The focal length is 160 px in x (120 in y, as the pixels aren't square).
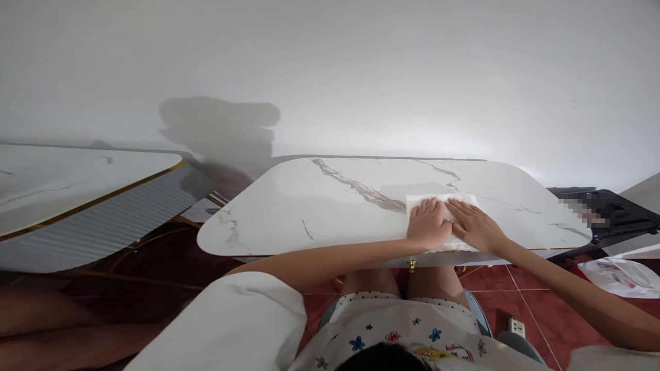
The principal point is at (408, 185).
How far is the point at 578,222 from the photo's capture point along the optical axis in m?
0.42

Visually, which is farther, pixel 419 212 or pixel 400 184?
pixel 400 184

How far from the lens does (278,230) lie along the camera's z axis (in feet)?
1.06

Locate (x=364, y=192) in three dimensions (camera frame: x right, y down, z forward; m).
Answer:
(-0.115, 0.024, 0.434)

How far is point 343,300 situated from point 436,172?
543 mm

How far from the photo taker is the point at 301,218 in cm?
34.8

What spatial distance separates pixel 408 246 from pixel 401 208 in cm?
15.2

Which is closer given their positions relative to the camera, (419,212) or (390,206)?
(419,212)

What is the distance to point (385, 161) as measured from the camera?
580 mm

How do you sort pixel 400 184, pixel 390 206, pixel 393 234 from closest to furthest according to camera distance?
pixel 393 234, pixel 390 206, pixel 400 184

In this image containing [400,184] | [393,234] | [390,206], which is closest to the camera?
[393,234]

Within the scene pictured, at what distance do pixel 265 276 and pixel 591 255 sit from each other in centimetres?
225.1

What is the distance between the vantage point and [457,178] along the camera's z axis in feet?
1.72

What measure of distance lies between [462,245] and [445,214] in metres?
0.09

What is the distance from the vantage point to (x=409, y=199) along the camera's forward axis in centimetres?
38.2

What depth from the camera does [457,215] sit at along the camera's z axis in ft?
1.12

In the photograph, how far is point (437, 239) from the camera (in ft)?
0.90

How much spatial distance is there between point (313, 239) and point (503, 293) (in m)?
1.24

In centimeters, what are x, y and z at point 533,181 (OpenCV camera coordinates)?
(42.3, -1.9, 55.5)

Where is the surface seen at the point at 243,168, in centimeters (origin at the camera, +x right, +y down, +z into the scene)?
(-71.3, -9.9, 71.4)

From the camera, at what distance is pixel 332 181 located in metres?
0.47

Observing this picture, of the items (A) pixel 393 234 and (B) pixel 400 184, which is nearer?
(A) pixel 393 234

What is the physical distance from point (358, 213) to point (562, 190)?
3.767ft
